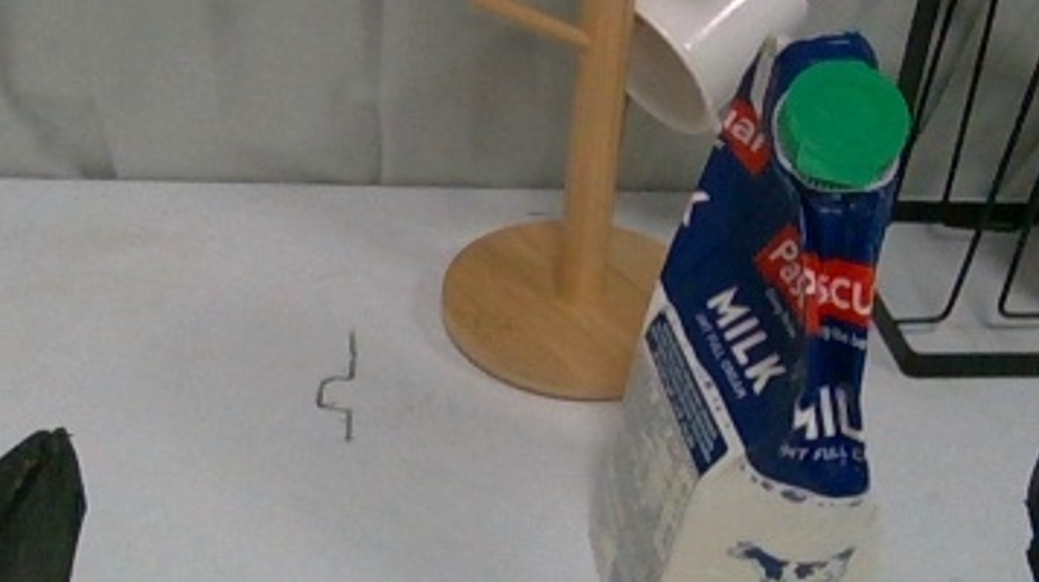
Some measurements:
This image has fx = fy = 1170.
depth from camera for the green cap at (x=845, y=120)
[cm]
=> 28.1 centimeters.
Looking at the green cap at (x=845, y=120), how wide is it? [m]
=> Looks like 0.031 meters.
